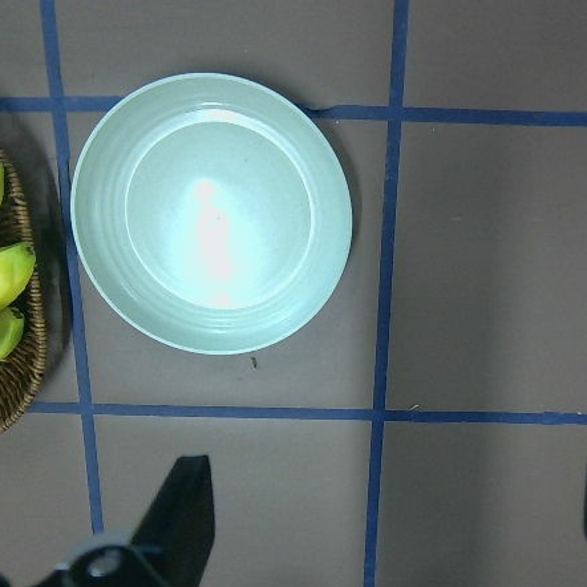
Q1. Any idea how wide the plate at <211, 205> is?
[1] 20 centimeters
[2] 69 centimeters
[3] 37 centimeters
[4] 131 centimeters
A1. [1] 20 centimeters

